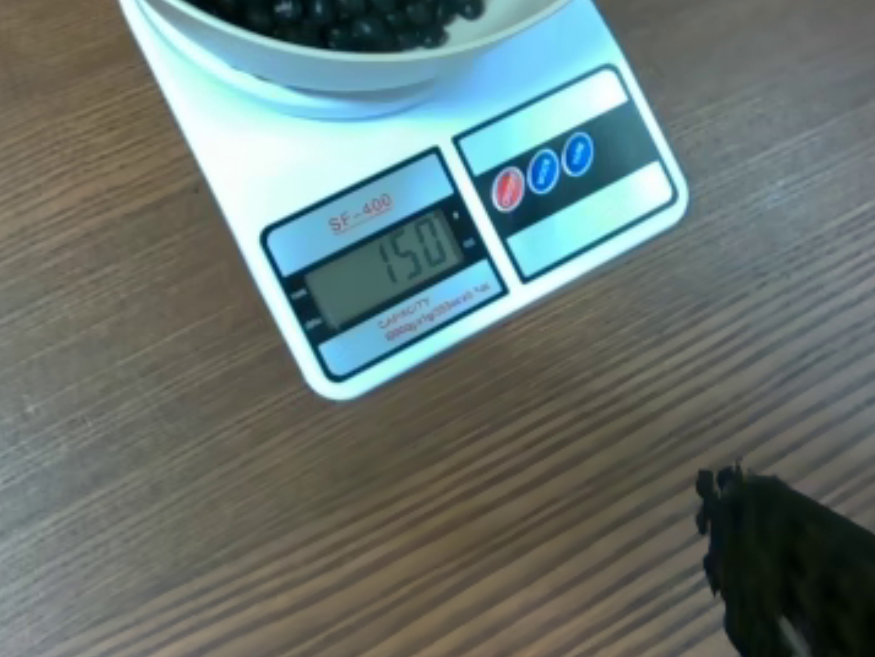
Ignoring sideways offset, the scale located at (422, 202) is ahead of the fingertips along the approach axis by 173mm.
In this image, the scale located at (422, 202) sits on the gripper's right.
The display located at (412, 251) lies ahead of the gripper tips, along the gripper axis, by 165mm.
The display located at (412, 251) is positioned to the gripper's right.
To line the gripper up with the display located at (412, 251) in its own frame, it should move 18mm to the right and 52mm down.
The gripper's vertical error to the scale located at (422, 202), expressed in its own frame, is 38mm down.
